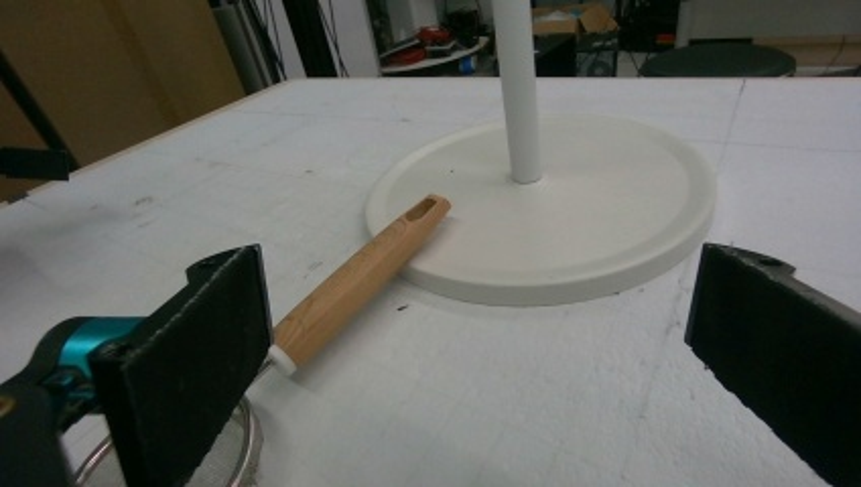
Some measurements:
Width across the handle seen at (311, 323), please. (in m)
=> Roughly 0.020m
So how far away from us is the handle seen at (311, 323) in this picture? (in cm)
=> Roughly 18.2cm
